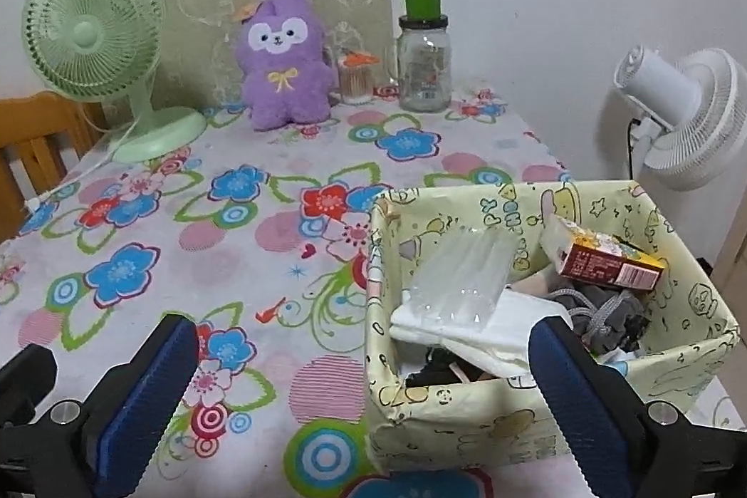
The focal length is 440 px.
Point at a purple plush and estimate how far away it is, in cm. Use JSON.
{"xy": [288, 83], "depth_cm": 61.5}
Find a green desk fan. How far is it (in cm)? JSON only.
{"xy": [95, 8], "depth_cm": 44.0}
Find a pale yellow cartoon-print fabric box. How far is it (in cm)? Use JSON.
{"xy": [490, 423], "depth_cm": 16.4}
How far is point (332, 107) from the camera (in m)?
0.691
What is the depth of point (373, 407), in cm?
17.2
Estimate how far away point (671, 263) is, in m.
0.224
